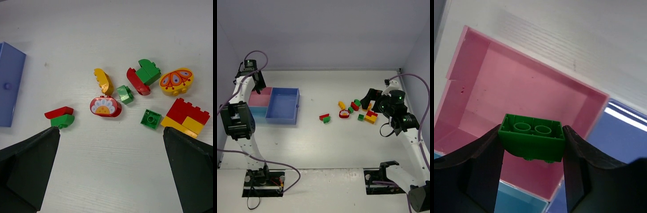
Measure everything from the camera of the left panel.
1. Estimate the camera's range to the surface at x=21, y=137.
47.6 cm
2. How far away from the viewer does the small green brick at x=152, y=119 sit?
34.8 cm
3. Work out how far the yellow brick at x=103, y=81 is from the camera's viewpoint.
38.0 cm
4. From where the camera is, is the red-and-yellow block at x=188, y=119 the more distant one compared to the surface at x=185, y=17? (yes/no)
no
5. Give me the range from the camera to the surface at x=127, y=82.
39.1 cm
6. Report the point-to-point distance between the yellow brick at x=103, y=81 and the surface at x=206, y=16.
25.4 cm
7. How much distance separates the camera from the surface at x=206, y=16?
35.5 cm
